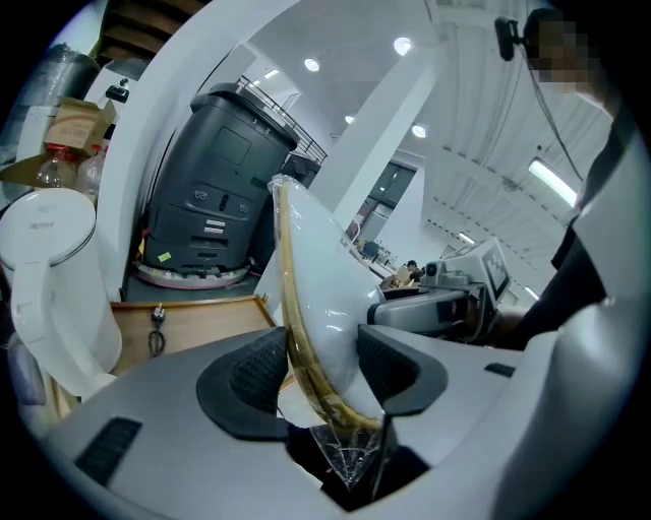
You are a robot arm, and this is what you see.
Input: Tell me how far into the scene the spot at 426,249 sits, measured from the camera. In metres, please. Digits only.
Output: 4.836
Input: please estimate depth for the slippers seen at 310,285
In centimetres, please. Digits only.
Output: 10.2
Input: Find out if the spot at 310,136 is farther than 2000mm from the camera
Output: Yes
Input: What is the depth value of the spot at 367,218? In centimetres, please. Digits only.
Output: 628.1
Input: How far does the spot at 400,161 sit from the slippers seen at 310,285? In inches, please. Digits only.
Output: 274.0
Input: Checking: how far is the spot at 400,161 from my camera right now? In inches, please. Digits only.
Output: 202.5
